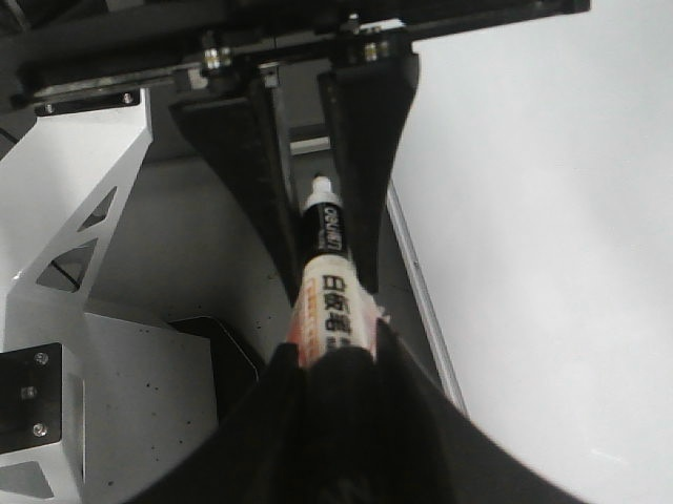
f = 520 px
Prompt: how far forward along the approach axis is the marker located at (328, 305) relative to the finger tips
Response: 0.012 metres ahead.

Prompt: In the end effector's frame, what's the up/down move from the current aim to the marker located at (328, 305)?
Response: Offset is 0.013 metres up.

